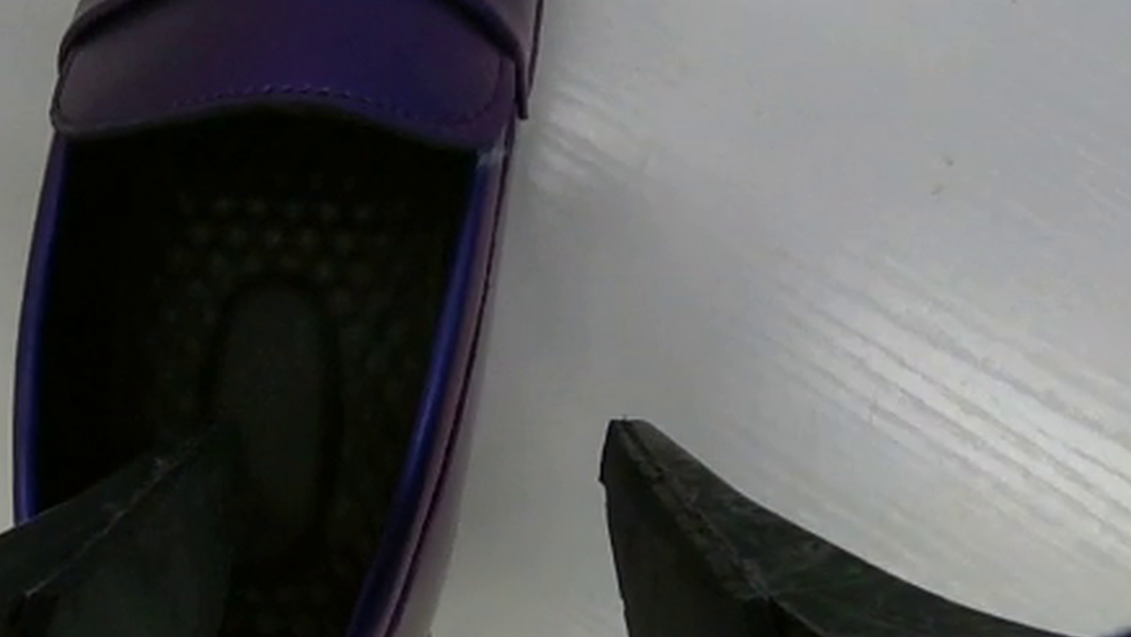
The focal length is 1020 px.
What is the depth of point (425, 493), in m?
0.165
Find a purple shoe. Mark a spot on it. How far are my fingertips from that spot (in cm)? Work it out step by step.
Where the fingertips would meet: at (420, 441), depth ≈ 14.9 cm
Purple shoe: at (306, 29), depth ≈ 15.6 cm
Ahead = object depth - fingertip depth = 15.6 - 14.9 = 0.7 cm
Right of the fingertips ≈ -1.8 cm
Down from the fingertips ≈ -6.3 cm
Straight-line distance = √(ahead² + right² + down²) = √(0.7² + (-1.8)² + (-6.3)²) = 6.6 cm
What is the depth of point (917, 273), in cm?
23.6
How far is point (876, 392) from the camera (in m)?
0.240
